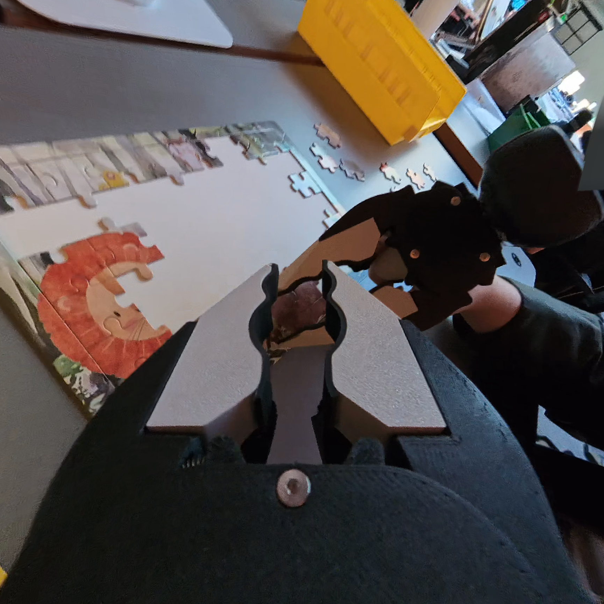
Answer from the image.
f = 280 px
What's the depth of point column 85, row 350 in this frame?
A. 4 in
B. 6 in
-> B
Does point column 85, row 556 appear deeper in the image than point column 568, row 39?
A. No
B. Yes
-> A
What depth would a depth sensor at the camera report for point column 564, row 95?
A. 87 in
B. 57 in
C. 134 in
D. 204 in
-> C
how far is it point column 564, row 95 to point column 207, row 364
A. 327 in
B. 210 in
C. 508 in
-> B
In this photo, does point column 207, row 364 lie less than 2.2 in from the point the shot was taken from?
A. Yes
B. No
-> B
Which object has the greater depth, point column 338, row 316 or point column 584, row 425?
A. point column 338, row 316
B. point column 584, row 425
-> B
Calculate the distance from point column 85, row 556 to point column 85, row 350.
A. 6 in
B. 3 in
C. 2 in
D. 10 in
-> A
